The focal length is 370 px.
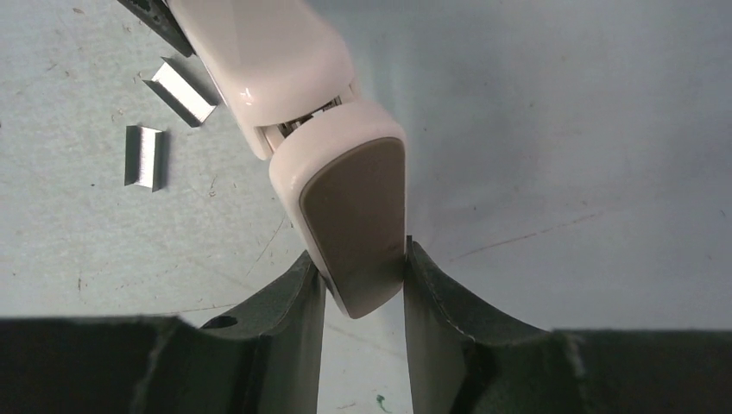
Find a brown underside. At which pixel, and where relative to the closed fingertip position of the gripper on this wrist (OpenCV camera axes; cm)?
(354,207), offset (-0.2, -1.7, -6.0)

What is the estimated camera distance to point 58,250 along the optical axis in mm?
176

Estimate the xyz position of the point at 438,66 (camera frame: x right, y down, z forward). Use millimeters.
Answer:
(27, -55, 145)

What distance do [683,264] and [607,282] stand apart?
0.106 ft

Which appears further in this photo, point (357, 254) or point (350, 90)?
point (357, 254)

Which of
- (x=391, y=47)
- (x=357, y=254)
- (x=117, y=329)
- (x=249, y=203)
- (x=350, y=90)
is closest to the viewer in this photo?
(x=117, y=329)

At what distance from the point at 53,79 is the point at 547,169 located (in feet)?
0.686

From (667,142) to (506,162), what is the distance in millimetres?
64

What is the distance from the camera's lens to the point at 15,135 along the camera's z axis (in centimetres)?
16.1

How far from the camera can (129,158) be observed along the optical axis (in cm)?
16.0

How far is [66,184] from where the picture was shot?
0.166 m

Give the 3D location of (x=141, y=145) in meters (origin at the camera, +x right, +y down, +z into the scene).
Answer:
(-0.098, -0.027, 0.158)

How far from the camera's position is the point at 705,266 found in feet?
0.526

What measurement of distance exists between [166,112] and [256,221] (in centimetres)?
5.9

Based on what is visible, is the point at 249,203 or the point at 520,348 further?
the point at 249,203

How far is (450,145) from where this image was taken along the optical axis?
15.2 centimetres

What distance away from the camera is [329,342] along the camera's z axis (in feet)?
0.594

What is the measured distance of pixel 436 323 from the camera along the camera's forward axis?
0.078 meters
